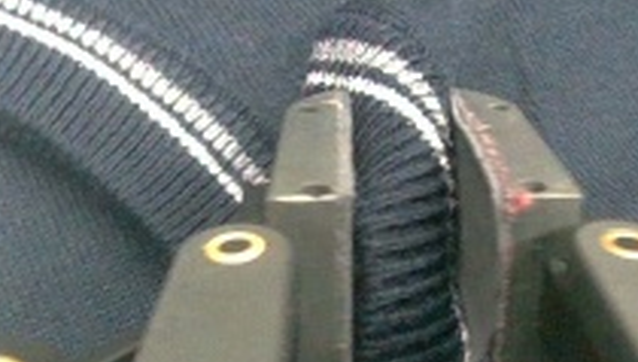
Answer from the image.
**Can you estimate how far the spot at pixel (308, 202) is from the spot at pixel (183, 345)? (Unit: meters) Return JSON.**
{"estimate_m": 0.027}

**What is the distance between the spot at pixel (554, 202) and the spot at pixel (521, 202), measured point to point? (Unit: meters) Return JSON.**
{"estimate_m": 0.005}

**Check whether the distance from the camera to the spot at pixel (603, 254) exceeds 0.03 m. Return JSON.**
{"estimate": true}

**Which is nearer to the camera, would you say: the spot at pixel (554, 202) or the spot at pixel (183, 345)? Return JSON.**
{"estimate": "spot at pixel (183, 345)"}

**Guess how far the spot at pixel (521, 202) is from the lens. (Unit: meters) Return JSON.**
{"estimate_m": 0.084}

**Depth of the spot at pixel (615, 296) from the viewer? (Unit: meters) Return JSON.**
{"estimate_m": 0.067}

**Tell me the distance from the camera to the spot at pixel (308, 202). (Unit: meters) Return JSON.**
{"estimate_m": 0.084}

